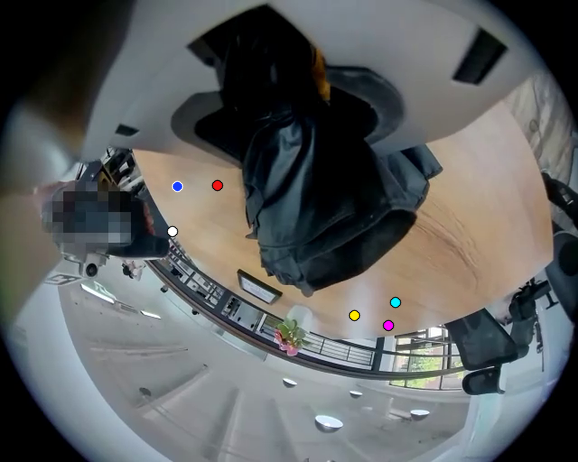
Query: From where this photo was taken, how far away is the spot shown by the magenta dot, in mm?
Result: 291 mm
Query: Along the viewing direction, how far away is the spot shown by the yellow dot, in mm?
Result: 313 mm
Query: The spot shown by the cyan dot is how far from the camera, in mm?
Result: 207 mm
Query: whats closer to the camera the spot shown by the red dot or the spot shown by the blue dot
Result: the spot shown by the red dot
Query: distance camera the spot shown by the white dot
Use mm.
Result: 522 mm
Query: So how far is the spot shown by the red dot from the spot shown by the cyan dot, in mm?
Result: 377 mm
